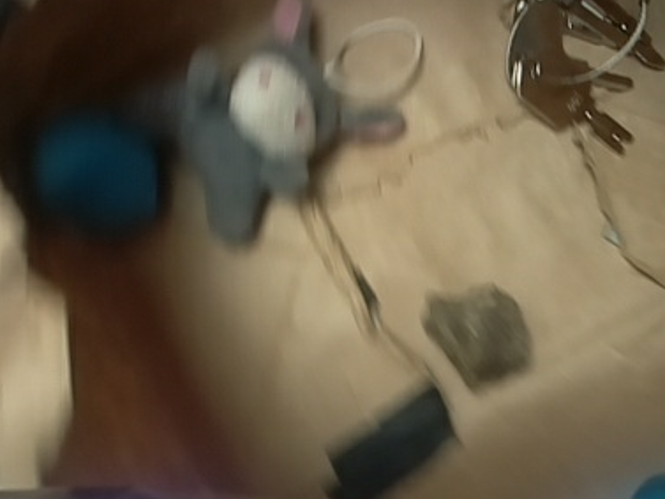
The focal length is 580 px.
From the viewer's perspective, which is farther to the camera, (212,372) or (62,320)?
(212,372)

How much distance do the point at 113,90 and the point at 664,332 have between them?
215mm

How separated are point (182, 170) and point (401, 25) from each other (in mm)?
100

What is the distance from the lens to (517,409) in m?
0.207

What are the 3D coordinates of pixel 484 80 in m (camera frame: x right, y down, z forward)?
(0.058, -0.065, 0.226)

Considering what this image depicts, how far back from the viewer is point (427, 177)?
0.738ft

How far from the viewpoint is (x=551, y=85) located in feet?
0.722

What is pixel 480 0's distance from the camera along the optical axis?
0.747 ft

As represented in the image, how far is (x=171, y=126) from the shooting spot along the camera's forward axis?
0.667ft

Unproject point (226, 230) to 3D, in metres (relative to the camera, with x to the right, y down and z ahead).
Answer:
(-0.038, -0.007, 0.216)

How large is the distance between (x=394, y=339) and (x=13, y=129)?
0.145m

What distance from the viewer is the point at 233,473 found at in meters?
0.216

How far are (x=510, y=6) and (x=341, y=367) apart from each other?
0.151m

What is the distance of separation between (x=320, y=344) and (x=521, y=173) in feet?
0.331

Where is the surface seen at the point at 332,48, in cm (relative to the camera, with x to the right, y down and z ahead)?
(0.0, -7.7, 23.1)

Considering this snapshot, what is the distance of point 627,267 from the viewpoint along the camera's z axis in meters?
0.213

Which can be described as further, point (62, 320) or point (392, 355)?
point (392, 355)

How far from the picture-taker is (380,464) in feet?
0.696

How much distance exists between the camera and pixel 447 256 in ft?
0.725

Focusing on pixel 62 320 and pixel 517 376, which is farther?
pixel 517 376

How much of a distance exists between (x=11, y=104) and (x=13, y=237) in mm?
87
